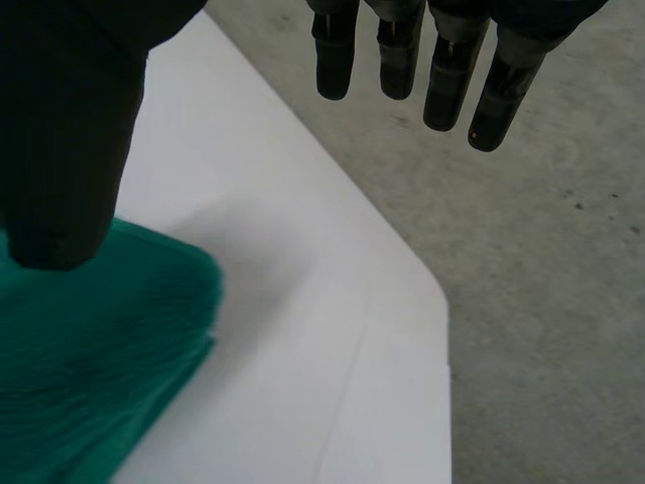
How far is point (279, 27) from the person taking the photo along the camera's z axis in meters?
0.53

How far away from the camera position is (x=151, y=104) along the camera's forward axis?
314mm

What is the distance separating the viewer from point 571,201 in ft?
1.66

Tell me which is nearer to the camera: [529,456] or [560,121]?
[560,121]

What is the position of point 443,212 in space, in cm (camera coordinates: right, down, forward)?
(17.6, -3.7, 55.8)

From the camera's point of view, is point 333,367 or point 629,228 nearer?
point 333,367

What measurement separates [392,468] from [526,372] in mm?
443

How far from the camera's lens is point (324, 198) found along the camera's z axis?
460 millimetres

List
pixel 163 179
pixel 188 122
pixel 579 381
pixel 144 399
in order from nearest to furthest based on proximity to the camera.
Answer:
pixel 144 399, pixel 163 179, pixel 188 122, pixel 579 381

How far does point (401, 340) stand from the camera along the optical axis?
0.39 m

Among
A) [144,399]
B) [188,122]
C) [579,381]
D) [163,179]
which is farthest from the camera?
[579,381]

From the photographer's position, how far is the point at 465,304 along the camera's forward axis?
1.977ft

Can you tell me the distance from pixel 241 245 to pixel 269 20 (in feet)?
1.24

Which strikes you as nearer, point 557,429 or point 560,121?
point 560,121

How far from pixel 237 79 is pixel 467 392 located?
1.965ft

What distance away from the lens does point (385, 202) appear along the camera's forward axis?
1.893 feet

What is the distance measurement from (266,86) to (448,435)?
18.61 inches

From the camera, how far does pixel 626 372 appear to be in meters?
0.57

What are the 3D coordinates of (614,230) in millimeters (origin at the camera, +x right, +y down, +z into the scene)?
(378, -11, 504)

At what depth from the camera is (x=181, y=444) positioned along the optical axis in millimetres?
178

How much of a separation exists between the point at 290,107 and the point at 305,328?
1.218ft

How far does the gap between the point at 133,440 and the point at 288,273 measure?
0.17 metres

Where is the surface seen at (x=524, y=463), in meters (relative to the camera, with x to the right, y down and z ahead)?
(0.358, 0.392, 0.685)
